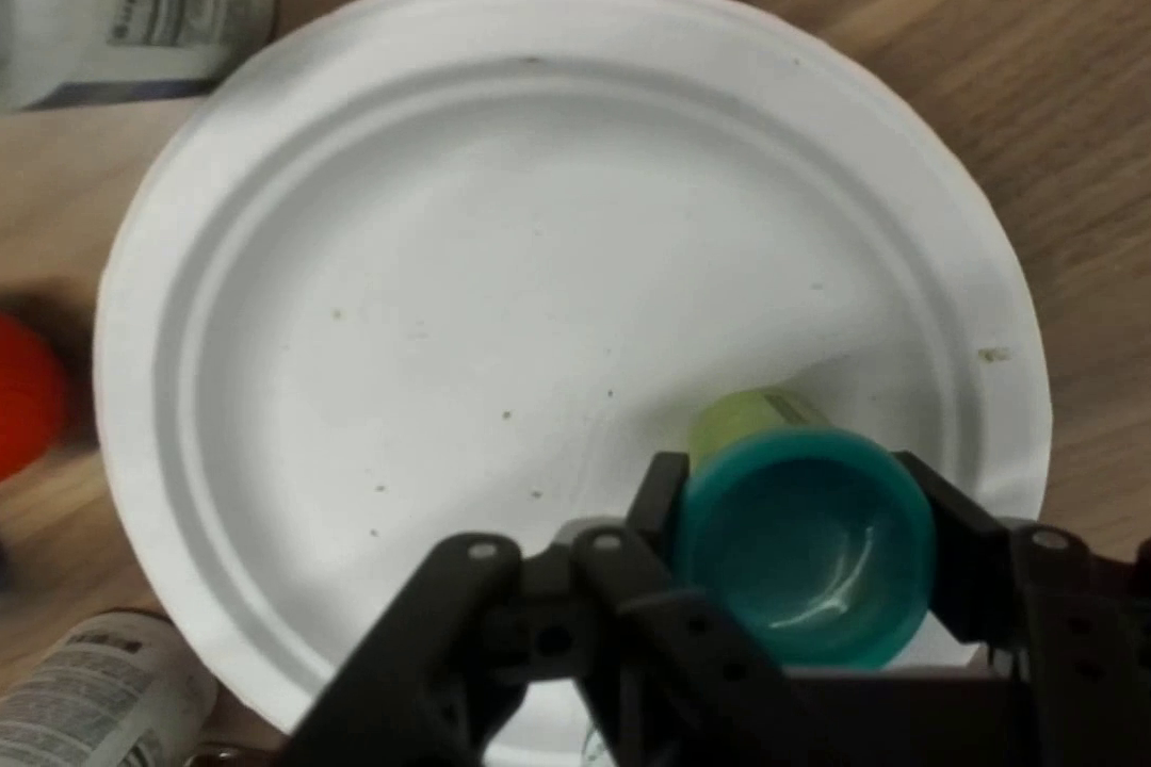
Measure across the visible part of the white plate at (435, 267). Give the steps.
Actual span ≈ 19.8 cm
Edge pixels: (99, 429), (973, 180)
Apparent span = √((973 - 99)² + (429 - 180)²) = 909 px
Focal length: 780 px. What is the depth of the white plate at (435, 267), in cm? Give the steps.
Depth = focal length · actual span / apparent span = 780 · 19.8 / 909 = 17.0 cm
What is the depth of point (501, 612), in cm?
11.1
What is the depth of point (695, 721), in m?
0.082
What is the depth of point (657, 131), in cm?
16.6
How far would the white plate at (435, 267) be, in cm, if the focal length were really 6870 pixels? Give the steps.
Depth = focal length · actual span / apparent span = 6870 · 19.8 / 909 = 149.6 cm
